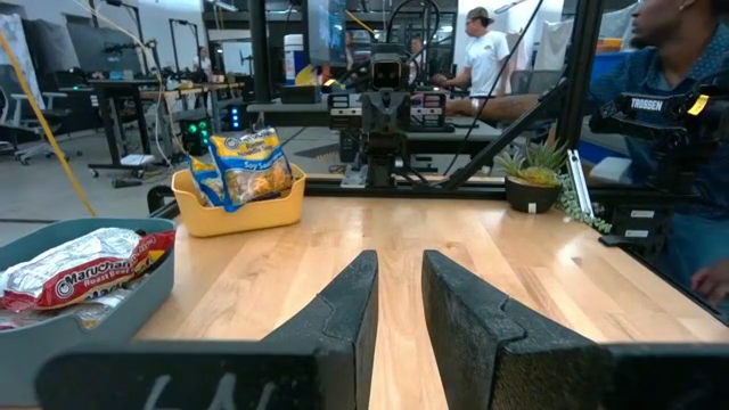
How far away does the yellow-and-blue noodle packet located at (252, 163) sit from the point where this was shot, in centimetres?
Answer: ~55 cm
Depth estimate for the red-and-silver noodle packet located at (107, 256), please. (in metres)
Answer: ~0.33 m
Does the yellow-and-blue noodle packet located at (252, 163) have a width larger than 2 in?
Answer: yes
